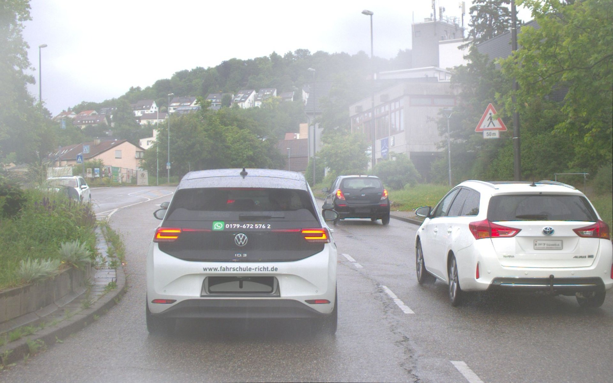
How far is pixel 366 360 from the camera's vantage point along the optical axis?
9101 mm

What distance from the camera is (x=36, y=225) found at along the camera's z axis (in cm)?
1324

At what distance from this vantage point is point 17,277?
10.2 metres

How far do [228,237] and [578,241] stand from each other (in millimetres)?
4069

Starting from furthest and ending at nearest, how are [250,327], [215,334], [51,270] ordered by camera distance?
[51,270], [215,334], [250,327]

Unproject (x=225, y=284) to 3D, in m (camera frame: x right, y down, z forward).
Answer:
(-0.66, 0.81, 9.20)

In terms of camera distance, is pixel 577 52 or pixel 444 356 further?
pixel 577 52

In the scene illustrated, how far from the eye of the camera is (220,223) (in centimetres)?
939

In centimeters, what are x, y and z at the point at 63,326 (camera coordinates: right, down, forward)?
(-218, 125, 992)

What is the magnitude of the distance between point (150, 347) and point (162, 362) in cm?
45

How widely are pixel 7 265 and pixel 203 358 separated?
2.83m

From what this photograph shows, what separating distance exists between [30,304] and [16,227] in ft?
9.12

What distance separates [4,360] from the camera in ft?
26.9

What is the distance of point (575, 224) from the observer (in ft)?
37.3

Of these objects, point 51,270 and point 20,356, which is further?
point 51,270

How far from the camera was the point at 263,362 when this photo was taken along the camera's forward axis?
9173mm

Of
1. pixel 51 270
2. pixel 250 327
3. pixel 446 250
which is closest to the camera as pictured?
pixel 250 327

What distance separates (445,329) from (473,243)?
1.26 m

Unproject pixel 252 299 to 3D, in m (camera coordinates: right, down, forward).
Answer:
(-0.44, 0.93, 9.14)

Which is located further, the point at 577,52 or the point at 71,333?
the point at 577,52

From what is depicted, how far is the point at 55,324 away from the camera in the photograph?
1006 centimetres

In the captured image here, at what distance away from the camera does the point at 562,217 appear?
11366 mm

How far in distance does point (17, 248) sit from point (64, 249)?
599 mm
